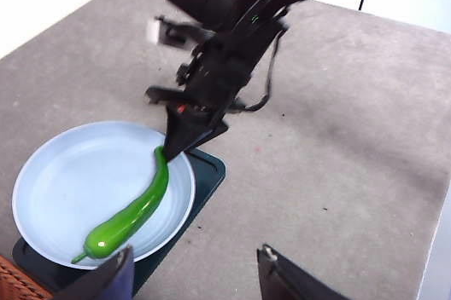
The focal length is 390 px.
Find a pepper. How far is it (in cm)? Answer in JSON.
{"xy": [111, 233], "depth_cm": 43.7}
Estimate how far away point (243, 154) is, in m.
0.58
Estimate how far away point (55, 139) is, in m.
0.50
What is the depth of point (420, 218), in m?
0.50
